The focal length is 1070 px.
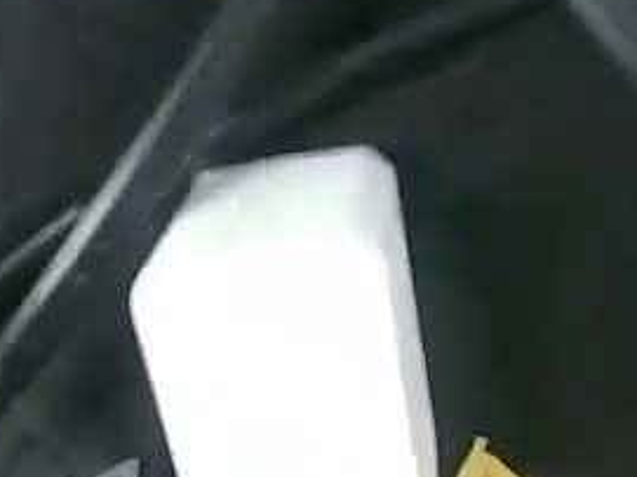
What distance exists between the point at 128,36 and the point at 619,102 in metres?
0.05

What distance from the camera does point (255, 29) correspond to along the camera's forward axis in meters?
0.10

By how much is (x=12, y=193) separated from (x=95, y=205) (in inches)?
0.57

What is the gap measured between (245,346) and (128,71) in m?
0.03

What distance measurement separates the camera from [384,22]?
10.9 cm

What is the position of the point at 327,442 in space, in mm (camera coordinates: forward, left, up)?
(94, -1, -18)

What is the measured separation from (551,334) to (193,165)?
4.6 cm

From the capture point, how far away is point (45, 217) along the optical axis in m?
0.11

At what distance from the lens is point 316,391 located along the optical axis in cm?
9.2

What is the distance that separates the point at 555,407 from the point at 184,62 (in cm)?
5.8

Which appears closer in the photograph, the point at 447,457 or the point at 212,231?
the point at 212,231

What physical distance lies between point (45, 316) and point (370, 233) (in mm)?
35

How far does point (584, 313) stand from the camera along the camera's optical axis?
4.75 inches

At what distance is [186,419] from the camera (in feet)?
0.30

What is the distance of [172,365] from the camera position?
0.297ft

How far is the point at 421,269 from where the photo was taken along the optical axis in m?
0.12

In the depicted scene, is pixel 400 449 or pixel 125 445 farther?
pixel 125 445

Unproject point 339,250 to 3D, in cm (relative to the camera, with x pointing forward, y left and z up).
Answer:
(8.8, -0.2, -0.1)

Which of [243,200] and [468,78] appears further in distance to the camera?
[468,78]

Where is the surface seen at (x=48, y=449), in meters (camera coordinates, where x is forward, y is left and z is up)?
(0.120, 0.031, -0.024)

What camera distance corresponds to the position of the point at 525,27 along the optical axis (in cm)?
11.1
